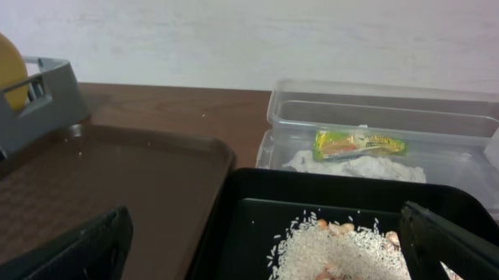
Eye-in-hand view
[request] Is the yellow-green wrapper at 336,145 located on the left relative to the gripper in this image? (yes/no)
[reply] no
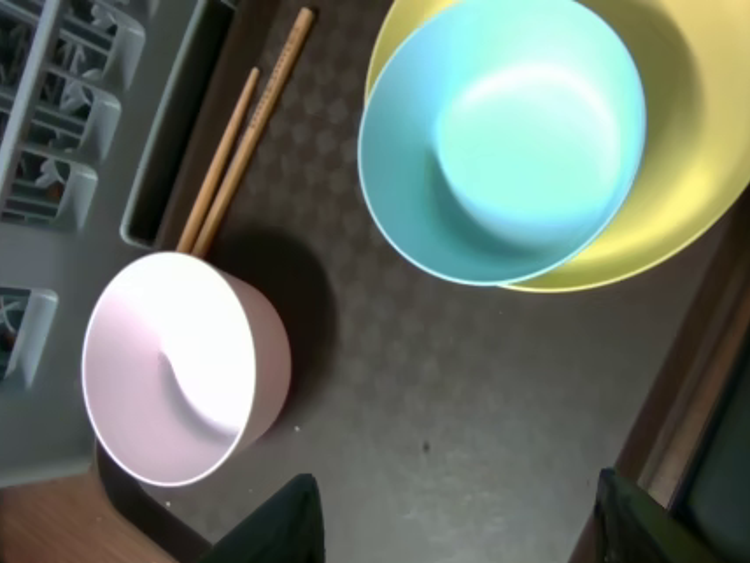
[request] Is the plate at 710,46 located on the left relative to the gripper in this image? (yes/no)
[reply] no
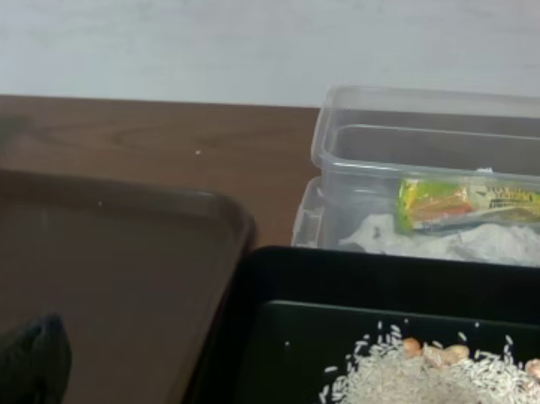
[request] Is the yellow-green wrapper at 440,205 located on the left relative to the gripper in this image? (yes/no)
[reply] no
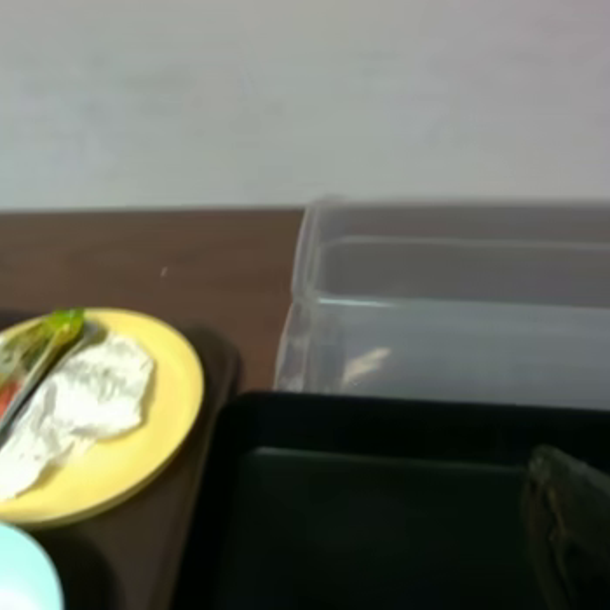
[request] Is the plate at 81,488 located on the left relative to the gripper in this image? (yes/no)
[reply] yes
